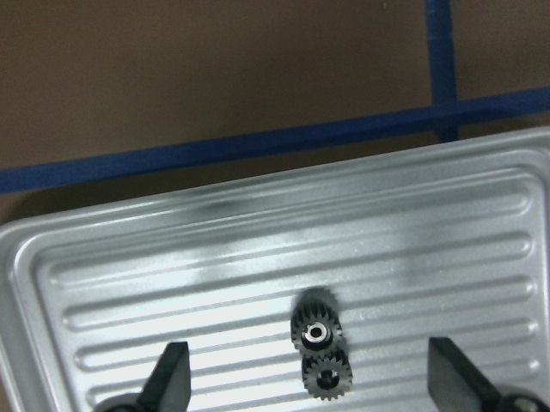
In this image, is the point at [259, 239] over 13 centimetres away from the camera?
Answer:
Yep.
In this image, is the point at [185, 86] over 37 centimetres away from the camera?
Answer:
Nope.
In this image, is the point at [45, 118] over 10 centimetres away from the camera?
Answer:
Yep.
In this image, is the point at [59, 19] over 7.1 centimetres away from the camera?
Answer:
Yep.
In this image, is the point at [502, 13] over 10 centimetres away from the camera?
Answer:
Yep.
In this image, is the point at [36, 382] over 40 centimetres away from the camera?
Answer:
Nope.
What's the camera depth reading for the point at [333, 86], in cm? No need to be exact. Number only.
Answer:
16
